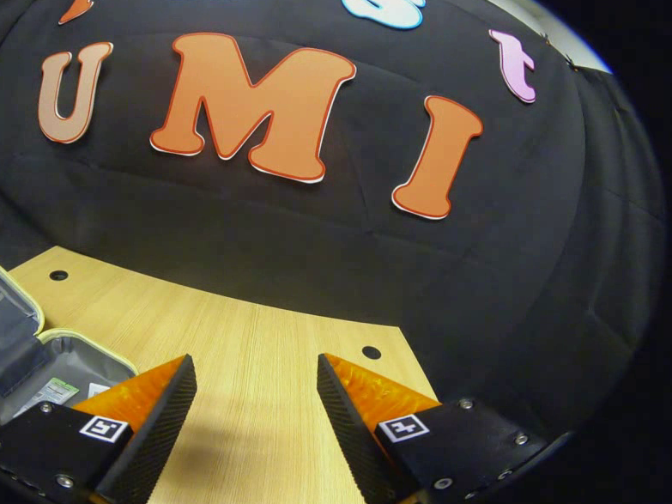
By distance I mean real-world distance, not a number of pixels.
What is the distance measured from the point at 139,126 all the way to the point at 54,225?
17.20 inches

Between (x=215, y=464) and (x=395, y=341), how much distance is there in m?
0.614

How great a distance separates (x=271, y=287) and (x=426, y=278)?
1.321ft

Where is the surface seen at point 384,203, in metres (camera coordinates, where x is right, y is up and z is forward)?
(0.106, 0.114, 0.592)

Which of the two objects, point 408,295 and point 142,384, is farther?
point 408,295

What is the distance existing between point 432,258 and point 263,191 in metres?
0.440

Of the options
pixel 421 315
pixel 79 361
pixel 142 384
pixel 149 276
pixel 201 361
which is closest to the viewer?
pixel 142 384

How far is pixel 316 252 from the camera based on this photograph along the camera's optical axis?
2.077ft

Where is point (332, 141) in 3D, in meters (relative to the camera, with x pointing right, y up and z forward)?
(0.006, 0.237, 0.506)

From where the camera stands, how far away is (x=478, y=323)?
33.83 inches

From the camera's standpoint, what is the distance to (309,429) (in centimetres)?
40.3

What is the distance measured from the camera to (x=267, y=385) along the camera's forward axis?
47.2cm

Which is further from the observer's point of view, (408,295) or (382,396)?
(408,295)

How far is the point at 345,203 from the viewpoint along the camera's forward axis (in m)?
0.580

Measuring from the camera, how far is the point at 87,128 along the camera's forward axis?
1.268 ft

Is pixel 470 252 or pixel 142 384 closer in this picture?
pixel 142 384

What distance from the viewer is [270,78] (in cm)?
42.0

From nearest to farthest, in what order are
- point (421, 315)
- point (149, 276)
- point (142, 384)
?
1. point (142, 384)
2. point (149, 276)
3. point (421, 315)

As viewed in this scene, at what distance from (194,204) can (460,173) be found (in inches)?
23.30

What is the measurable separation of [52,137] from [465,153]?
38.18 inches

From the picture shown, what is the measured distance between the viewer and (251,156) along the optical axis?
49.2 cm

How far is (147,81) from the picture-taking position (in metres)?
0.372

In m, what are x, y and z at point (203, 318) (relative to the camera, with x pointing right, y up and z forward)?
(-0.296, -0.174, 0.581)
